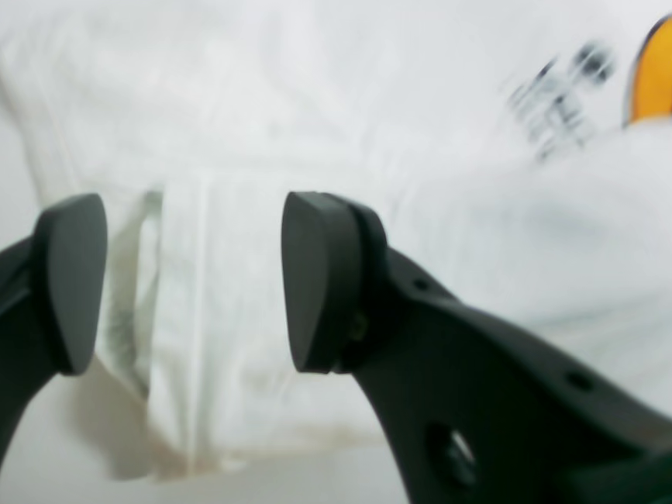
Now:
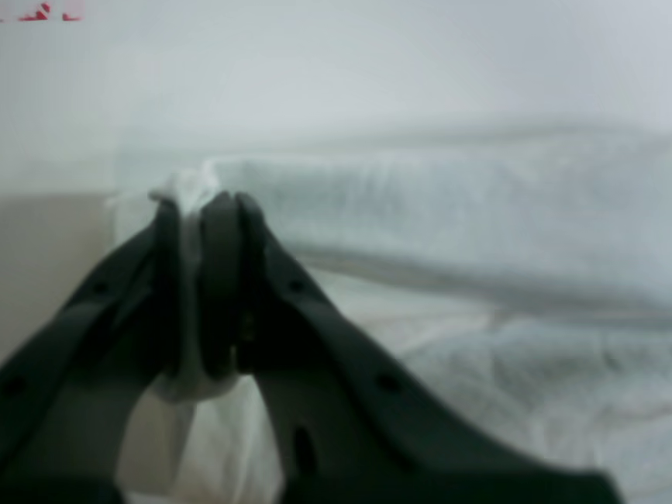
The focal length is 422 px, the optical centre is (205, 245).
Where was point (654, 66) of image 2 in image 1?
out of view
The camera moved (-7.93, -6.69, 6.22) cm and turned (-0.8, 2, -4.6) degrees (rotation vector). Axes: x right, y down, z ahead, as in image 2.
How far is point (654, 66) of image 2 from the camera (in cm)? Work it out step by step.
Match in image 1: out of view, so can't triangulate
Depth ≈ 18.6 cm
